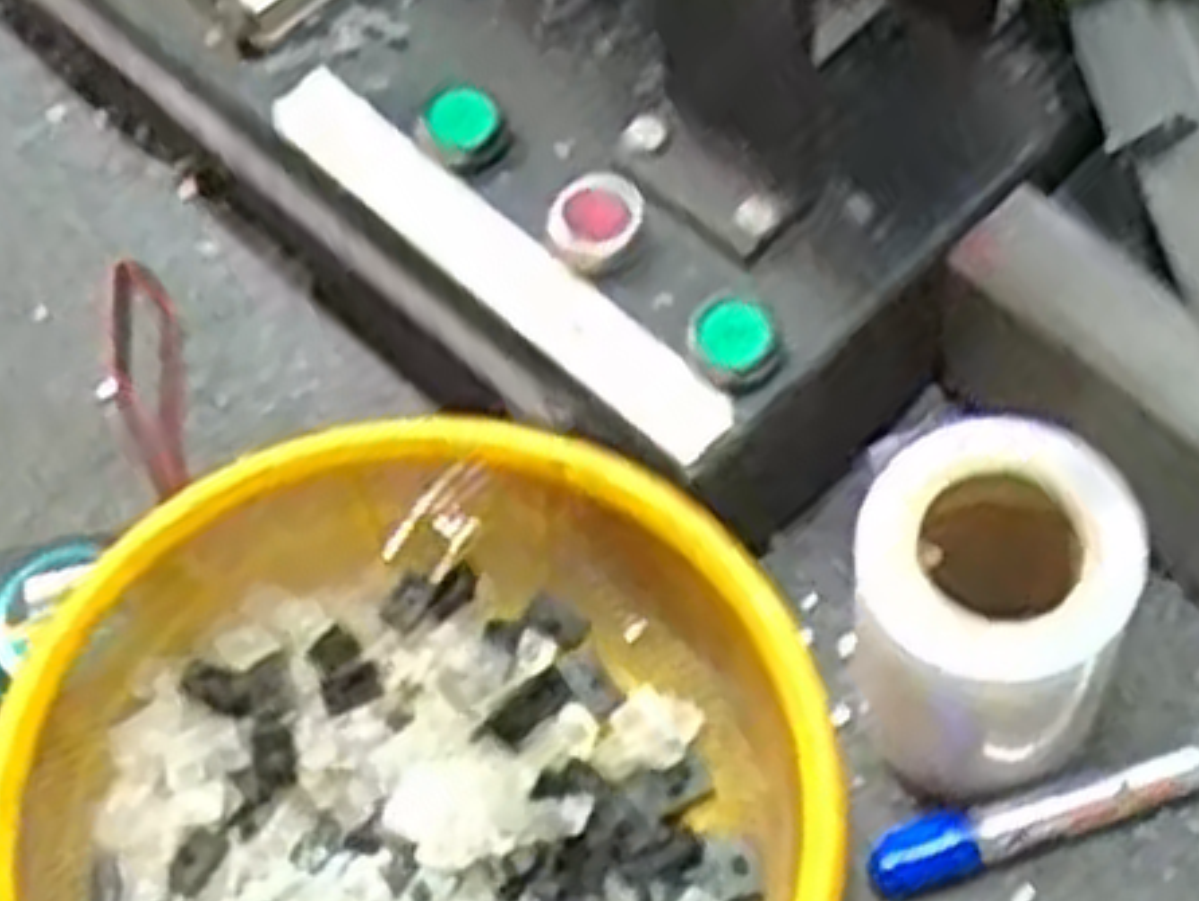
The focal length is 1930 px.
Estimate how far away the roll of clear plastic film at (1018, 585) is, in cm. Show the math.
Edge pixels: (999, 415), (999, 794)
True span: about 11.2 cm
Apparent span = 794 - 415 = 379 px
Distance = focal length * true span / apparent span = 1930 * 11.2 / 379 = 57.0 cm
